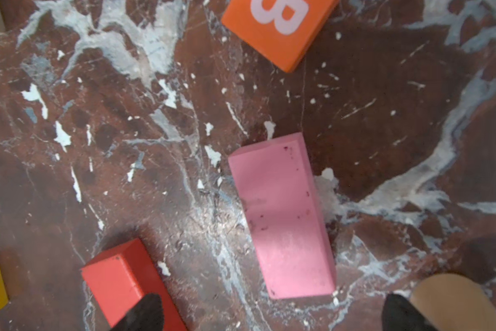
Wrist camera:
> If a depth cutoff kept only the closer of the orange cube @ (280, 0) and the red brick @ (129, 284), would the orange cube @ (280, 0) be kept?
yes
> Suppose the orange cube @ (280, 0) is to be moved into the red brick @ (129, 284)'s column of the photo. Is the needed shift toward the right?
no
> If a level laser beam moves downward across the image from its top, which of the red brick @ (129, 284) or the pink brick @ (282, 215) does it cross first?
the pink brick
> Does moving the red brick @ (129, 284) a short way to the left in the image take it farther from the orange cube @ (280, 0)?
yes
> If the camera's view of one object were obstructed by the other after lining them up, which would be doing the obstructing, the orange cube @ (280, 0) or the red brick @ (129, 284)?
the orange cube
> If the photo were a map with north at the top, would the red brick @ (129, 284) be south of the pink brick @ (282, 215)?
yes
